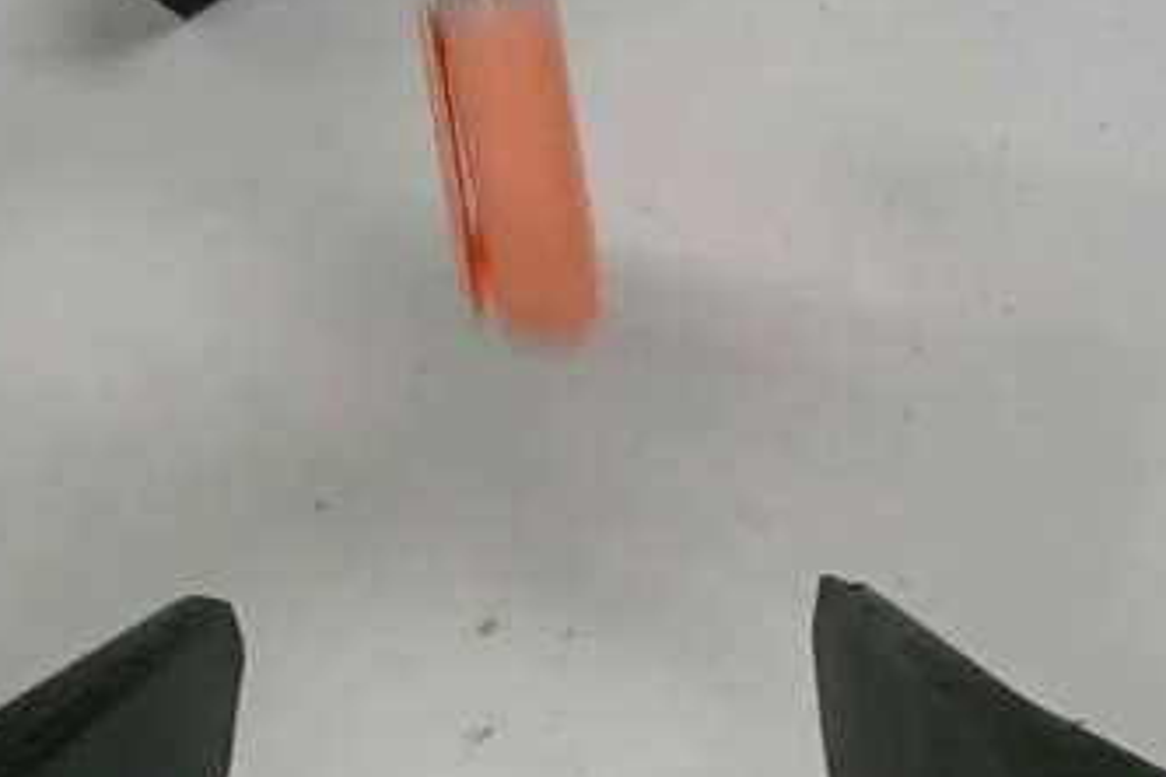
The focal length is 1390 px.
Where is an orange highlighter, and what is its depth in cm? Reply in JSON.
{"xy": [509, 141], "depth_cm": 17.8}
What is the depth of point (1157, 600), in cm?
27.1
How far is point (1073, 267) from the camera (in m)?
0.298
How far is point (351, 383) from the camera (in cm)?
39.7
